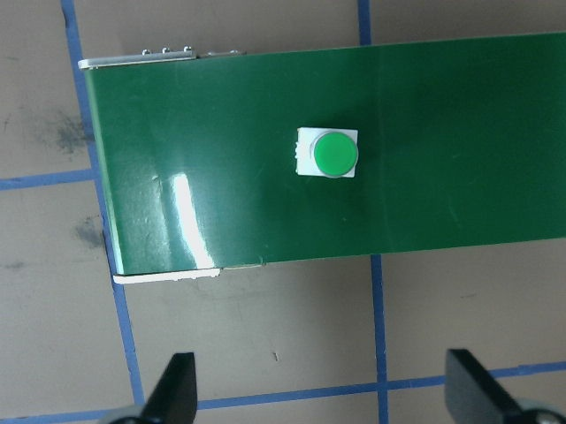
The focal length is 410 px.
**Question:** Which one is closer to the lens, the spot at (271, 37) or the button near (329, 153), in this image? Tell me briefly.
**Answer:** The button near (329, 153).

**Question:** How far would I have to move to get from the button near (329, 153) to the spot at (411, 409) in a straight line? Tell me briefly.
**Answer:** Approximately 296mm.

**Question:** Is the gap between the camera and the spot at (411, 409) smaller than 200mm?
**Answer:** No

**Question:** Which is farther from the spot the photo was taken from, the spot at (430, 117) or the spot at (420, 20)? Tell me briefly.
**Answer:** The spot at (420, 20) is the more distant one.

